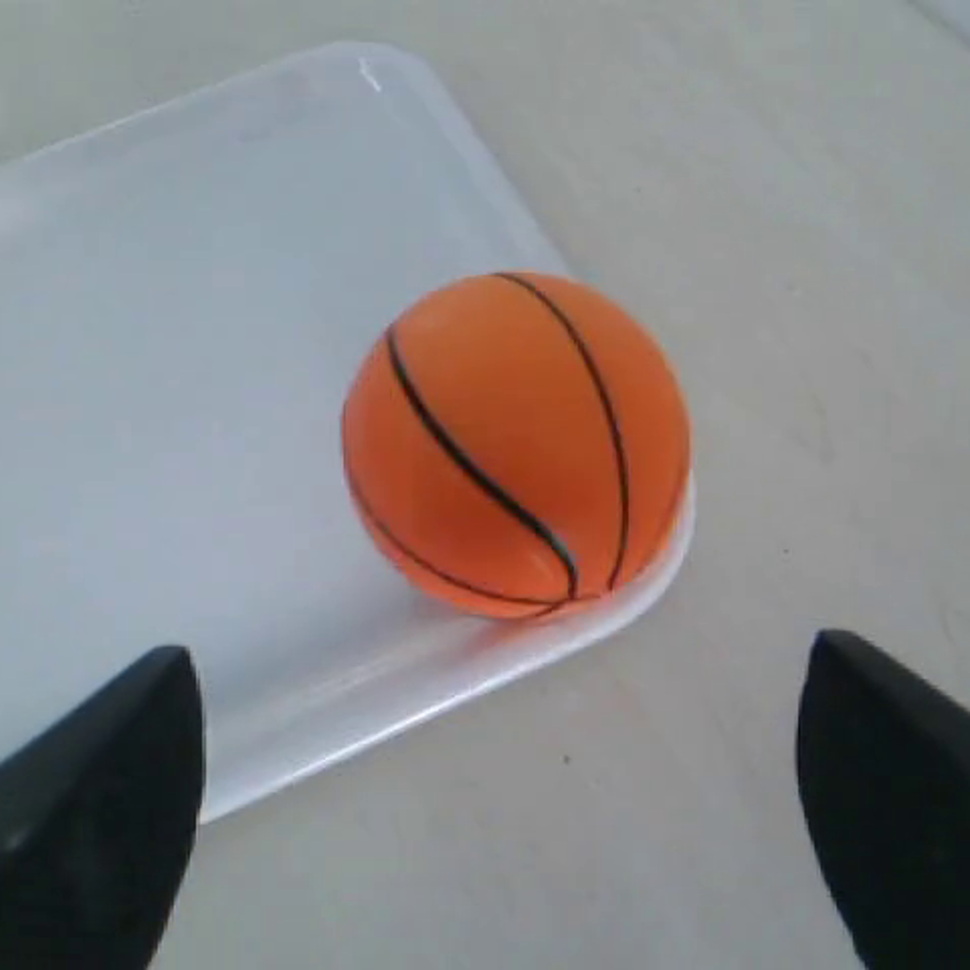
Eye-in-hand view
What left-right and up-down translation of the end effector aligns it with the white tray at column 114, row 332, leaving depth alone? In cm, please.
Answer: left 9.1 / up 1.3
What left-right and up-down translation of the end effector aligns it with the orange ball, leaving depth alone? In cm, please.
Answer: right 0.3 / up 2.4
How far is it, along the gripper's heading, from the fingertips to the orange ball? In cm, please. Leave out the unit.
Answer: 3.7
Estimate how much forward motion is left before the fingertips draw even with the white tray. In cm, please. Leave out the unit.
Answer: 13.6
